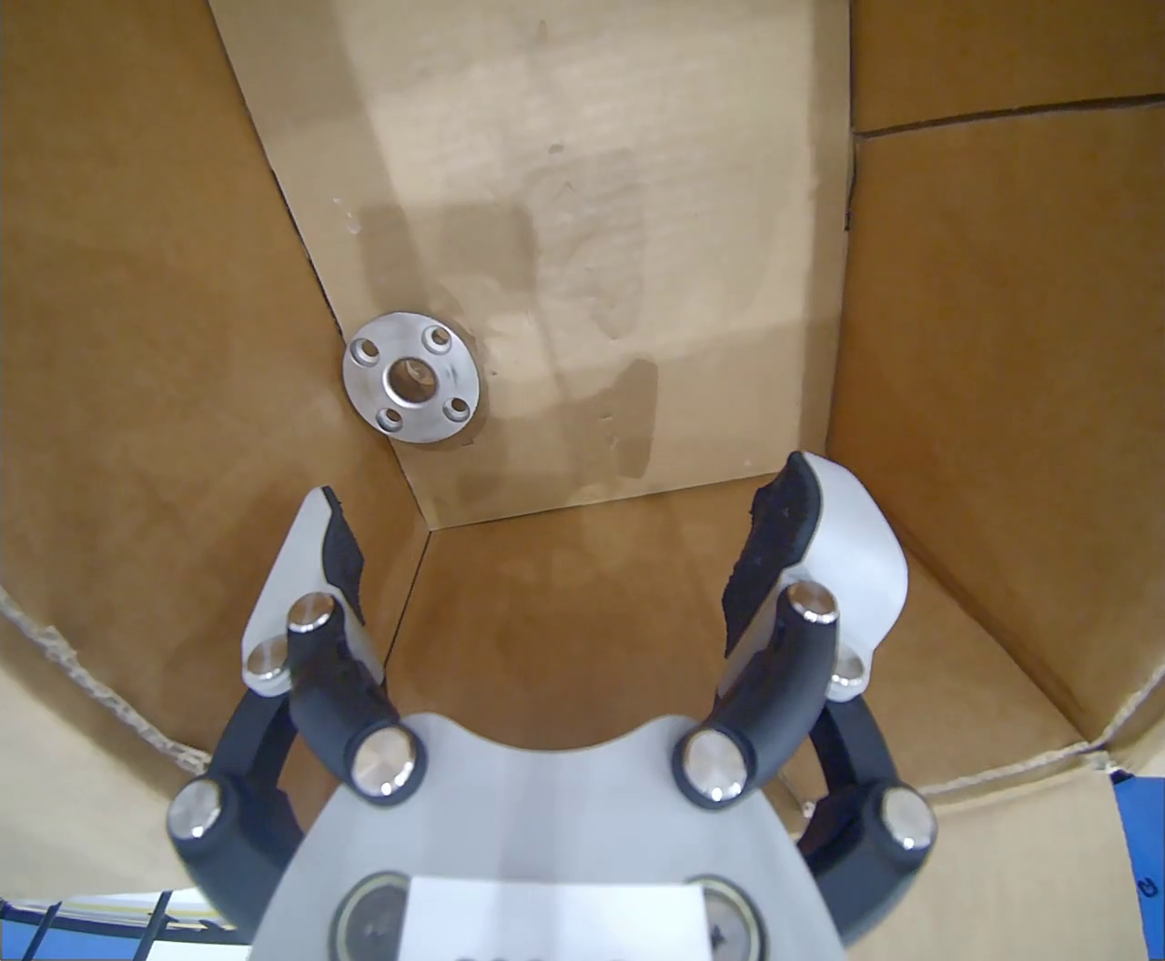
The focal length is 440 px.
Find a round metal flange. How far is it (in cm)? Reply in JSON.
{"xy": [411, 376], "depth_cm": 17.9}
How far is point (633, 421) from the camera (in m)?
0.212
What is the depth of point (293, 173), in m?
0.158
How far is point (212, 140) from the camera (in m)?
0.130
